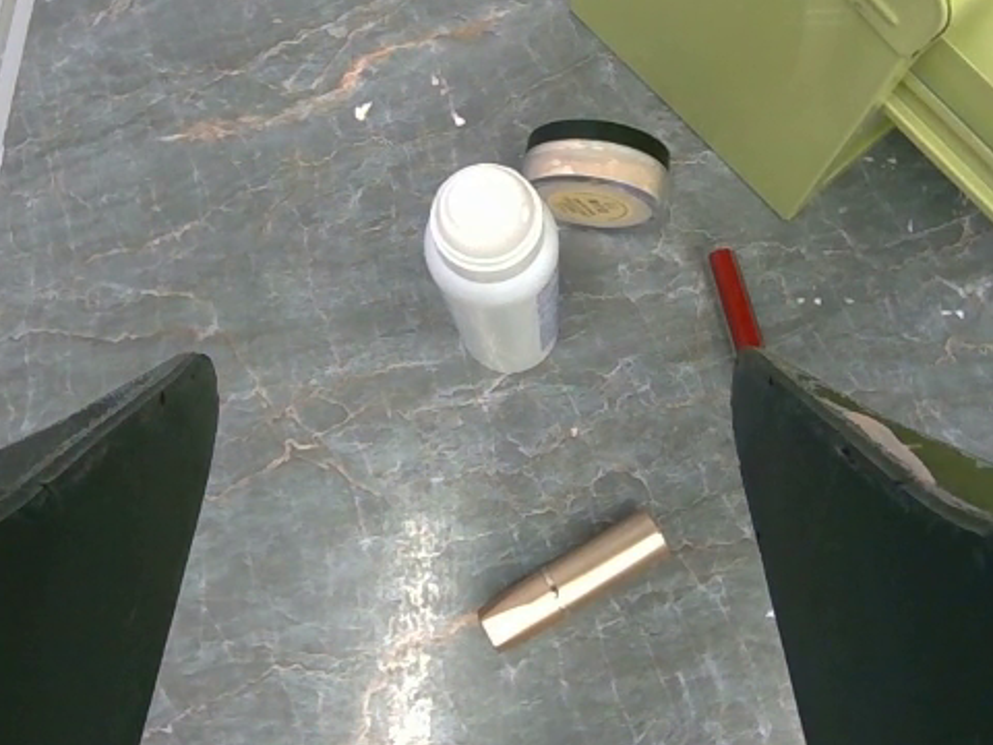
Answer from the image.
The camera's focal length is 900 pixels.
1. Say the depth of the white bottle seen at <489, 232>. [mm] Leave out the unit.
258
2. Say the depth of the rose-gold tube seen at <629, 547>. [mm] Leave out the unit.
353
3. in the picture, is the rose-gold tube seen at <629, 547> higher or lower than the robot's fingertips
lower
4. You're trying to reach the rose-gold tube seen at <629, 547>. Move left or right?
right
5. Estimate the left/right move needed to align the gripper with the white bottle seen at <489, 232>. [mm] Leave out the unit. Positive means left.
-5
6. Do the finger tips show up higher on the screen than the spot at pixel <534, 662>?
yes
